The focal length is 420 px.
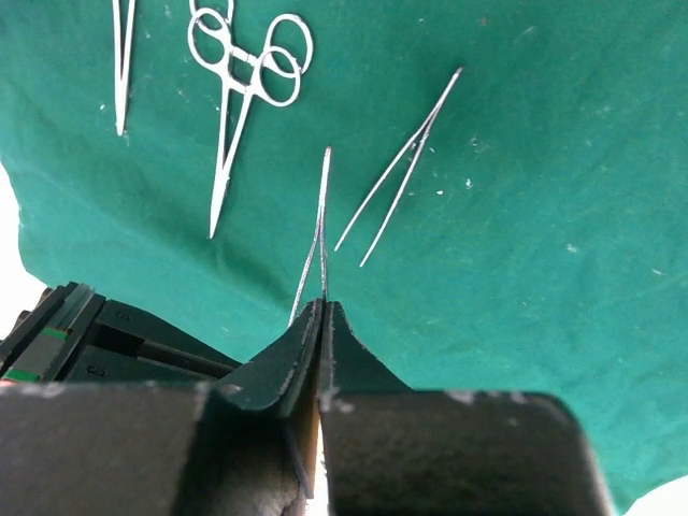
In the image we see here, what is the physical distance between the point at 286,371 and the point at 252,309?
0.29 meters

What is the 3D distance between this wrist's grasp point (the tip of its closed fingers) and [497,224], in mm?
129

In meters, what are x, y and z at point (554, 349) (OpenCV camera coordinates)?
(0.133, 0.055, 0.264)

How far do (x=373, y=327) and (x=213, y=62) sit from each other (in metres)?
0.20

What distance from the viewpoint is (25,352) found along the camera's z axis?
0.12 m

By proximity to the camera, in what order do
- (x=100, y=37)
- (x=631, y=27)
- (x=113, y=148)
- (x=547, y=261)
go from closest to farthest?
(x=631, y=27), (x=547, y=261), (x=100, y=37), (x=113, y=148)

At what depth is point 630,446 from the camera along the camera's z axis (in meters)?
0.28

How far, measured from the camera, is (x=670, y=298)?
21.6 centimetres

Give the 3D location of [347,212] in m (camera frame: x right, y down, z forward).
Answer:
(0.004, -0.032, 0.267)

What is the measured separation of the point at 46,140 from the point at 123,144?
8.0cm

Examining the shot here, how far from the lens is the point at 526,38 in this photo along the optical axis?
0.584 feet

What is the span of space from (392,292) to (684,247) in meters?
0.16

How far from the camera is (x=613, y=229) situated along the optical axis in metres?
0.21

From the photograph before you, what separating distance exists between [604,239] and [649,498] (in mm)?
223

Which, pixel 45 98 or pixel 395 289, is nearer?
pixel 395 289

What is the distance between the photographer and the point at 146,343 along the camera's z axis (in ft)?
0.48

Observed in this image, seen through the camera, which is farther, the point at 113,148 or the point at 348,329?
the point at 113,148

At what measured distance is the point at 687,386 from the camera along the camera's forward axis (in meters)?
0.24

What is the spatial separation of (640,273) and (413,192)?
0.12 metres

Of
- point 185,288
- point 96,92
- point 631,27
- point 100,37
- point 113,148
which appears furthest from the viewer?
point 185,288

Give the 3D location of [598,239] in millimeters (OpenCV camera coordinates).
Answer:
(131, -12, 214)

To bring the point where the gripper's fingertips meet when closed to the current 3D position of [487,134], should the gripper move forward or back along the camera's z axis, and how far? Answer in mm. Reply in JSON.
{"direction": "forward", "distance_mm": 58}

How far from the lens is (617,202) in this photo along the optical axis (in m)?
0.20

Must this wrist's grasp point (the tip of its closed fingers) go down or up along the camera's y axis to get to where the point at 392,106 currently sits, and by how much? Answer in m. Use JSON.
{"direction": "up", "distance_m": 0.098}

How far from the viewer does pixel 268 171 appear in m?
0.27

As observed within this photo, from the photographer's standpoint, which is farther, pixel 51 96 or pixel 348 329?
pixel 51 96

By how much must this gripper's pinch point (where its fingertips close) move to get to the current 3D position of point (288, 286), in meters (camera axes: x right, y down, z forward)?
(-0.035, 0.001, 0.170)
